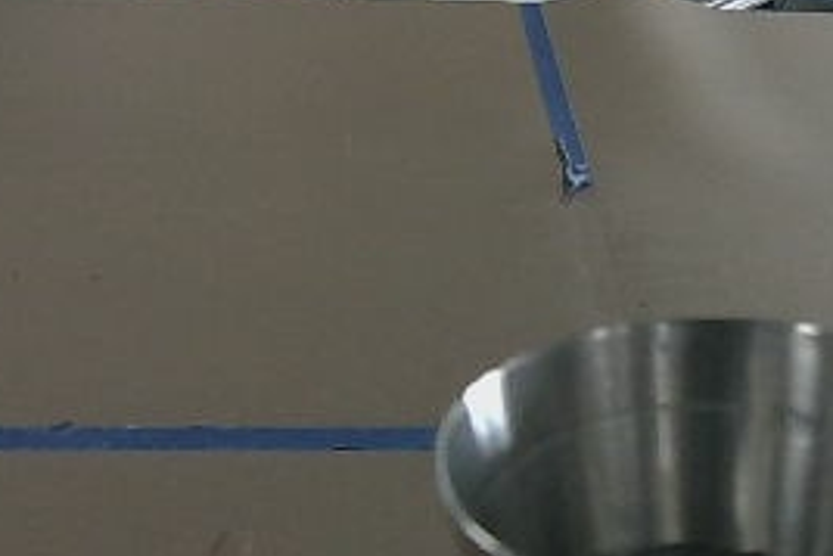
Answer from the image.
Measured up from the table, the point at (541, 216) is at 0.0 cm.
